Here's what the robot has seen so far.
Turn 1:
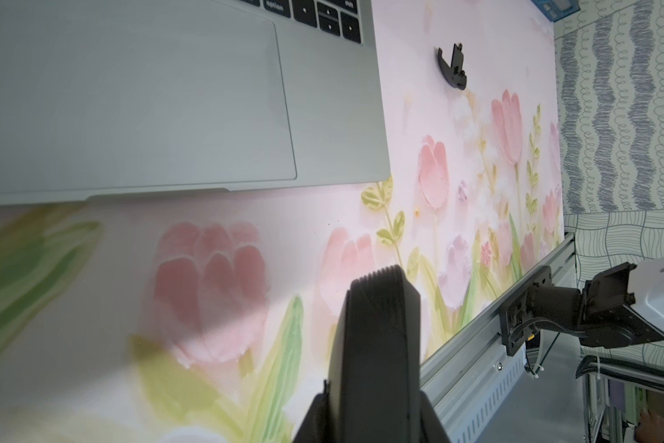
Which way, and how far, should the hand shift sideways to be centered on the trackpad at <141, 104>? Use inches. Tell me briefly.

Around 4.0 inches left.

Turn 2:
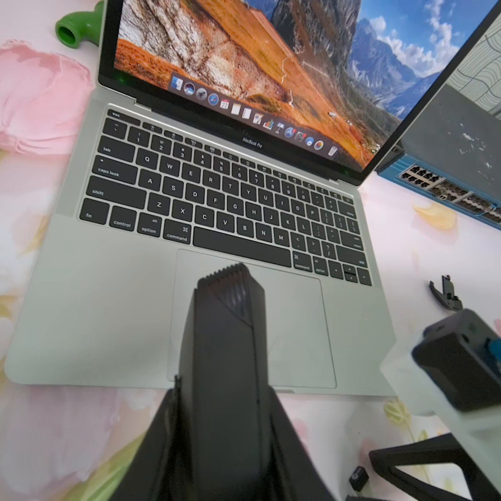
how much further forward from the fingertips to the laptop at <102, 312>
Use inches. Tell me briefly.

About 2.9 inches along the axis.

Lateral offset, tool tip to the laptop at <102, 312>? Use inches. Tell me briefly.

From here, 2.9 inches left.

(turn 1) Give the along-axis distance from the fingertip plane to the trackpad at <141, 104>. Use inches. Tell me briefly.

Close to 3.1 inches.

